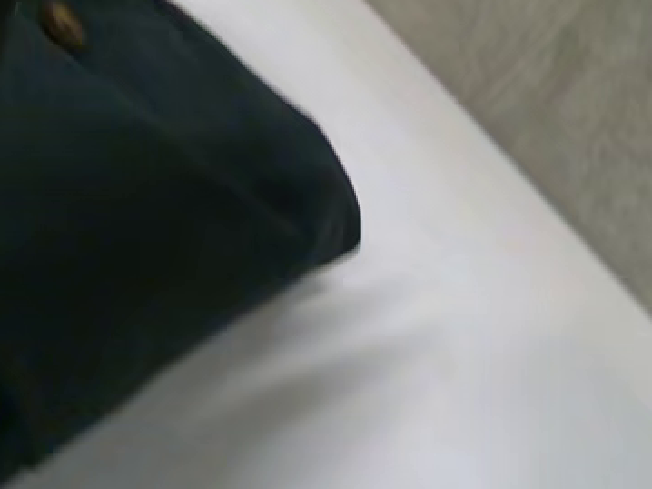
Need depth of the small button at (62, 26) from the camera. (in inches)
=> Looks like 8.0 inches.
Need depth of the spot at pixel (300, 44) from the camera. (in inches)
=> Looks like 20.4 inches.
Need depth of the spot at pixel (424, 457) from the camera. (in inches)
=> Looks like 11.4 inches.
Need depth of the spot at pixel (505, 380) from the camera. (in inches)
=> Looks like 14.6 inches.
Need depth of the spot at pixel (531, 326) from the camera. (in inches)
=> Looks like 17.3 inches.
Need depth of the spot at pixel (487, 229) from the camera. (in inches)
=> Looks like 19.7 inches.
